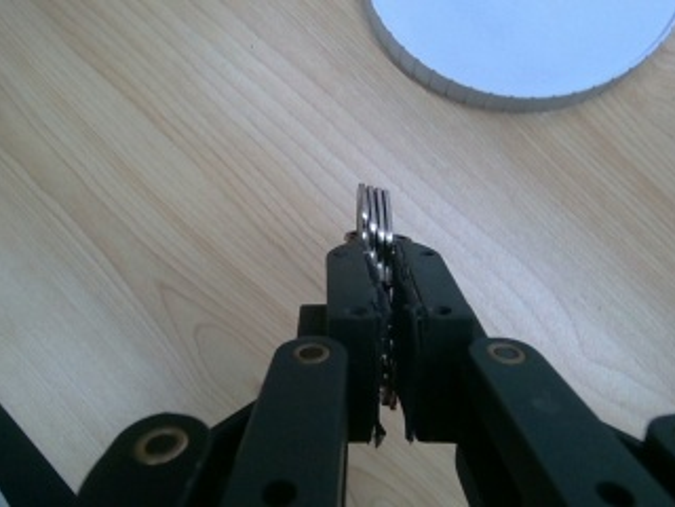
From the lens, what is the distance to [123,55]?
25.2cm

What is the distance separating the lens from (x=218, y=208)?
0.781 ft

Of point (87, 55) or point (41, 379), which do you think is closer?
point (41, 379)

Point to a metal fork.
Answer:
(374,222)

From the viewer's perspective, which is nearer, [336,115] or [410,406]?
[410,406]

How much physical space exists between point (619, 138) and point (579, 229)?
2.03 inches

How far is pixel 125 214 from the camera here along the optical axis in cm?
24.1

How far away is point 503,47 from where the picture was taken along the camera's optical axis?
22.7cm

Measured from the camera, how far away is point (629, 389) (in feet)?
0.705

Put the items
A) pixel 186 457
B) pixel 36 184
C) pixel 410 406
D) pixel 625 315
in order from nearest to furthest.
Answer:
pixel 186 457 < pixel 410 406 < pixel 625 315 < pixel 36 184

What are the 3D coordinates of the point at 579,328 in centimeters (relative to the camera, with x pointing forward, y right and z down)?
(21.9, 11.7, 3.6)

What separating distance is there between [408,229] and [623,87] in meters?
0.133

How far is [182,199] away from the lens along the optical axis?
0.240 meters

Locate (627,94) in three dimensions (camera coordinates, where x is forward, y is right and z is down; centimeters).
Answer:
(23.1, 14.8, -8.2)

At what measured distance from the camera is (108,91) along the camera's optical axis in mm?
250

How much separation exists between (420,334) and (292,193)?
0.554ft

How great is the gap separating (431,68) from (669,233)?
142 mm

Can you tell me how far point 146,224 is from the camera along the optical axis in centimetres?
24.0
